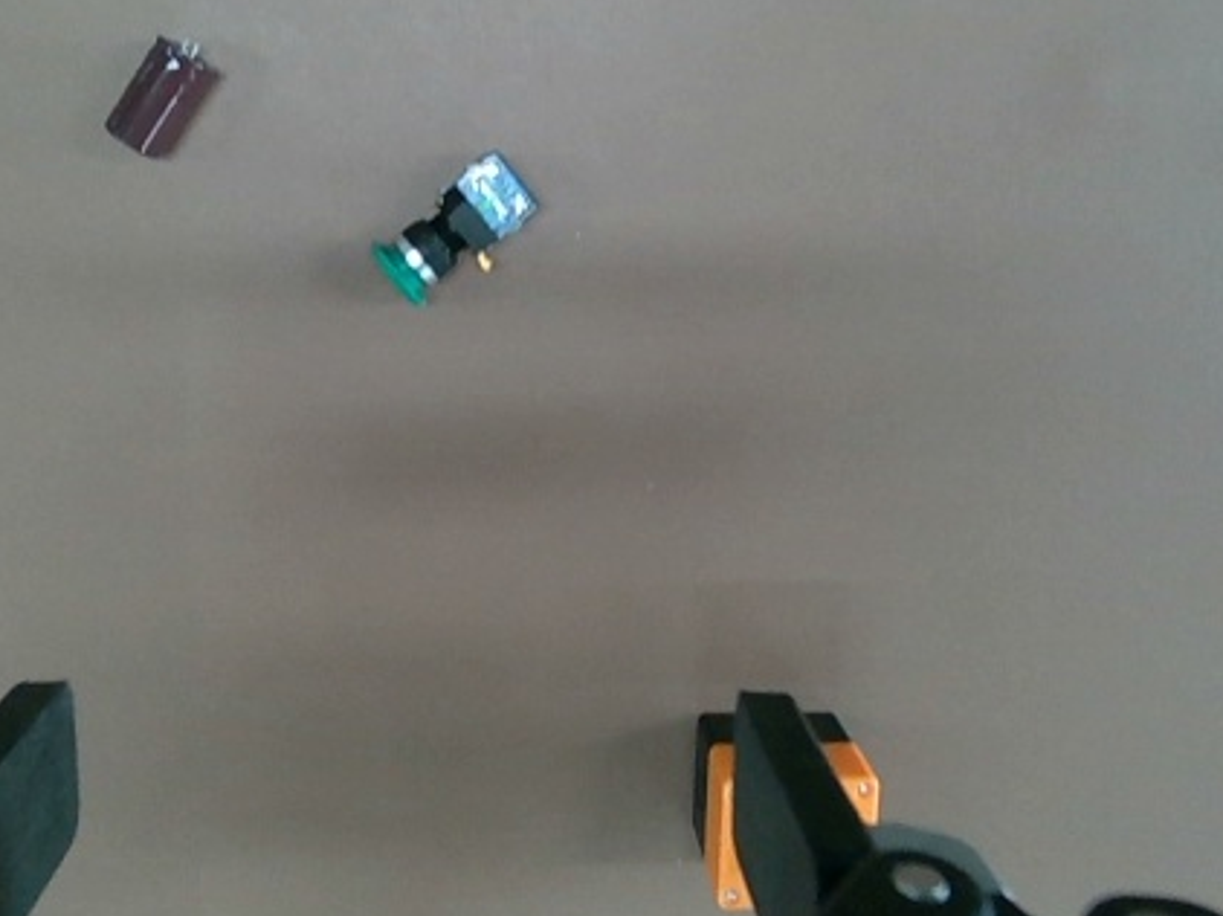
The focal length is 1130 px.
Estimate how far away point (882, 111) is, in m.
0.55
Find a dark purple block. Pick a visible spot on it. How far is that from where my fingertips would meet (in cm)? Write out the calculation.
Where the fingertips would meet: pixel (414, 714), depth ~ 16.4 cm
Dark purple block: pixel (175, 82), depth ~ 51.9 cm
Ahead = object depth - fingertip depth = 51.9 - 16.4 = 35.5 cm
Right of the fingertips ~ -13.4 cm
Down from the fingertips ~ -16.3 cm
Total distance = sqrt(ahead**2 + right**2 + down**2) = sqrt(35.5**2 + (-13.4)**2 + (-16.3)**2) = 41.3 cm
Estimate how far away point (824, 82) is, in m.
0.54
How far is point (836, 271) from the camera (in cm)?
56.0
